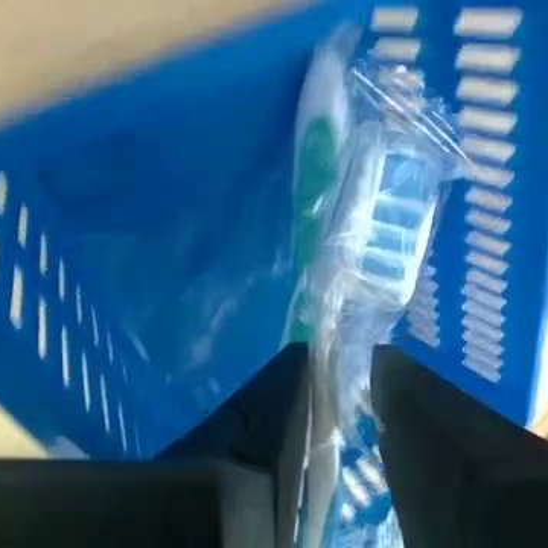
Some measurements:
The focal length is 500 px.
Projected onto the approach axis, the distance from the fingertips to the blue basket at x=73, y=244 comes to 0.5 inches.
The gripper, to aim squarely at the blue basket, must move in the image up.
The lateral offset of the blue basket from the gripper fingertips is 2.5 inches to the left.
